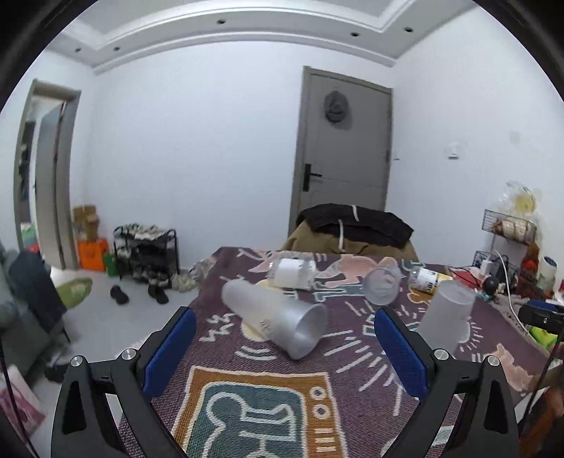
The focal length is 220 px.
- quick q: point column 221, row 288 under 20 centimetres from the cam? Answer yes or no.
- No.
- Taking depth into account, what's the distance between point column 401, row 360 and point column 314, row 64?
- 218 centimetres.
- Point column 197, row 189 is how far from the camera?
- 172 centimetres.
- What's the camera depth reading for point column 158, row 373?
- 6 centimetres.
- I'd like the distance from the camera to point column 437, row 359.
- 6 centimetres.
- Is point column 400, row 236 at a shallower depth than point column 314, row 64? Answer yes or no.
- Yes.
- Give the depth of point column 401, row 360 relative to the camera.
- 8 centimetres.
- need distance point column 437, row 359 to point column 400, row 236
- 83 centimetres.
